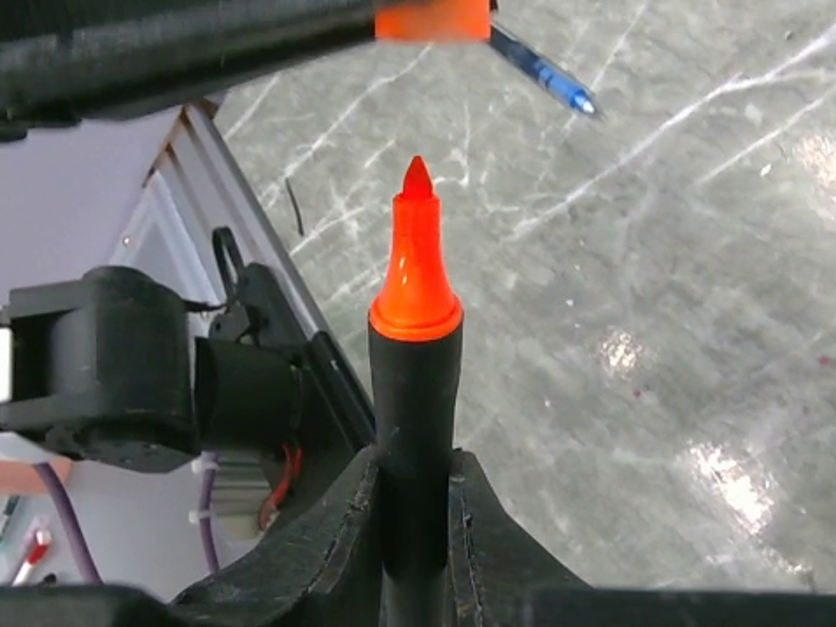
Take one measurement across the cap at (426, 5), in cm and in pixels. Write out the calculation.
Physical size: about 1.6 cm
Edge pixels: (381, 7), (490, 3)
Apparent size = sqrt((490 - 381)^2 + (7 - 3)^2) = 109 px
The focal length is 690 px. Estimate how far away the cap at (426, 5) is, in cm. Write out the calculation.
Distance from the camera = focal length * physical size / apparent size = 690 * 1.6 / 109 = 10.1 cm
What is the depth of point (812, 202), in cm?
23.6
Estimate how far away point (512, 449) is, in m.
0.308
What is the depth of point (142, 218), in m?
0.590
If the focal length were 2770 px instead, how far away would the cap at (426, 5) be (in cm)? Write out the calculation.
Distance from the camera = focal length * physical size / apparent size = 2770 * 1.6 / 109 = 40.7 cm
